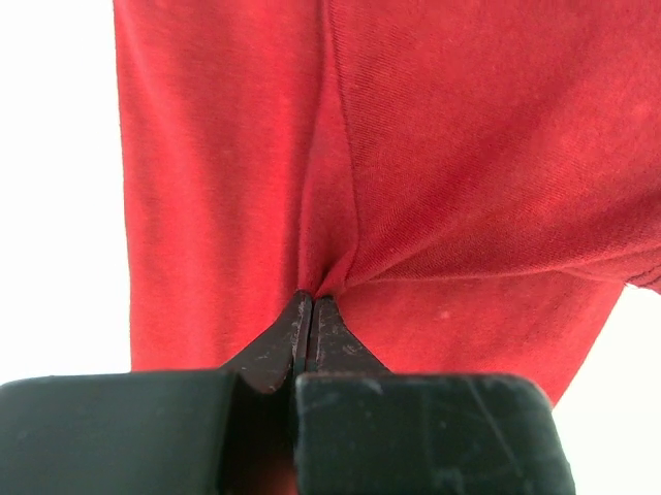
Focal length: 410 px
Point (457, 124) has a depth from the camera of 5 inches.
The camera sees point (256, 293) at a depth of 6 inches.
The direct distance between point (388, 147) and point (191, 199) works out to 3 inches.
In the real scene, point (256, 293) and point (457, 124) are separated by 4 inches, point to point.
